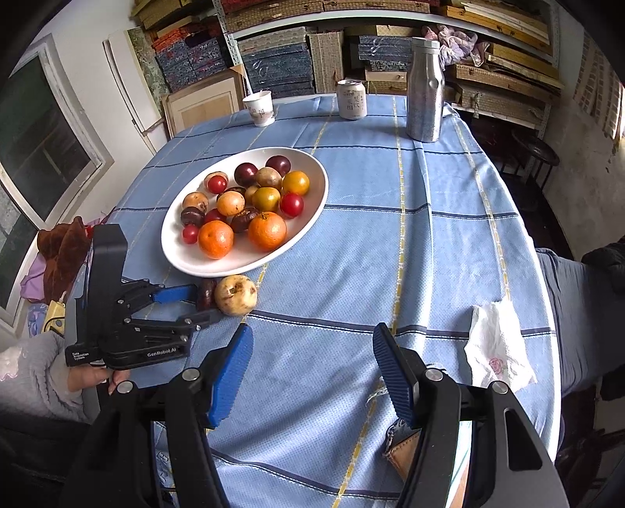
<question>distance from camera to the spot at pixel column 264, row 117?
A) 10.8 inches
B) 19.9 inches
C) 5.9 inches</question>
<answer>B</answer>
<question>Compare the depth of the spot at pixel column 393, row 117 and the spot at pixel column 292, row 192. Which is farther?
A) the spot at pixel column 393, row 117
B) the spot at pixel column 292, row 192</question>
<answer>A</answer>
<question>what depth is the spot at pixel column 371, row 259 at
A) 5.4 inches
B) 10.5 inches</question>
<answer>B</answer>
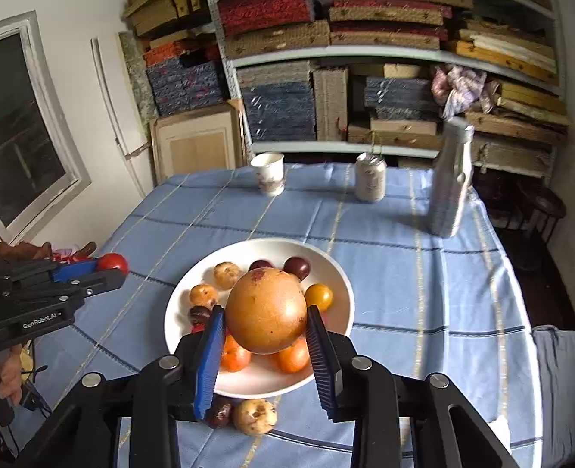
<question>distance from camera to the spot at pixel column 218, row 336?
A) 2.4 inches
B) 5.8 inches
C) 3.7 inches</question>
<answer>C</answer>
<question>Compare the depth of the spot at pixel column 196, row 42 and the spot at pixel column 249, row 387. Which is farther?
A) the spot at pixel column 196, row 42
B) the spot at pixel column 249, row 387</question>
<answer>A</answer>
<question>what depth is the spot at pixel column 235, row 82 at
A) 121.3 inches
B) 77.9 inches
C) 50.1 inches
D) 188.8 inches</question>
<answer>C</answer>
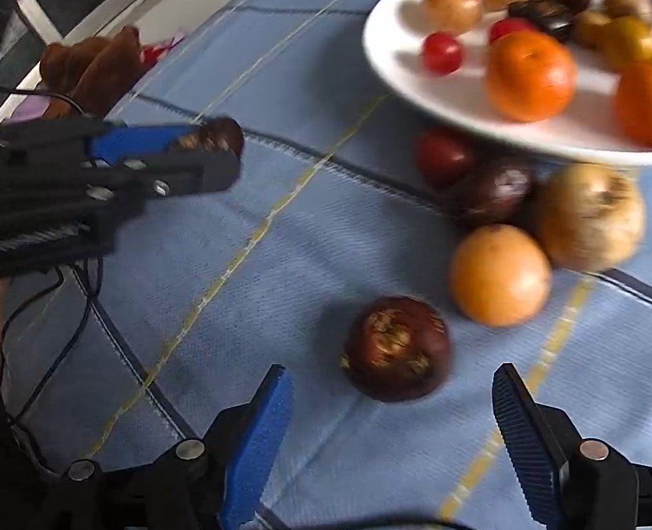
<question>distance from camera to the spot at pixel column 584, row 107?
A) 6.7 inches
B) 4.5 inches</question>
<answer>A</answer>
<question>Compare the depth of the spot at pixel column 289, row 169 and the spot at pixel column 536, row 373. Which is farther?
A) the spot at pixel column 289, row 169
B) the spot at pixel column 536, row 373</question>
<answer>A</answer>
<question>what depth is the spot at pixel column 375, row 523 at
A) 1.3 inches
B) 5.1 inches
C) 2.0 inches
D) 3.2 inches</question>
<answer>B</answer>
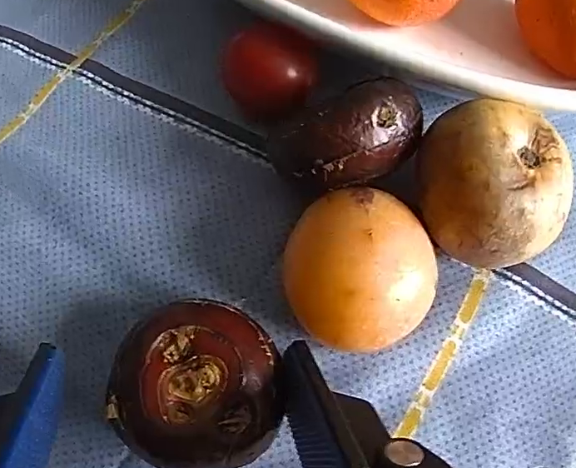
<question>distance from camera to the spot at pixel column 221, row 312?
A) 4.5 inches
B) 9.5 inches</question>
<answer>A</answer>
<question>Compare the depth of the spot at pixel column 325, row 328 and the spot at pixel column 543, row 288. Which is farther?
A) the spot at pixel column 543, row 288
B) the spot at pixel column 325, row 328</question>
<answer>A</answer>
<question>what depth is the spot at pixel column 499, row 151 at
A) 4.6 inches
B) 9.6 inches</question>
<answer>A</answer>
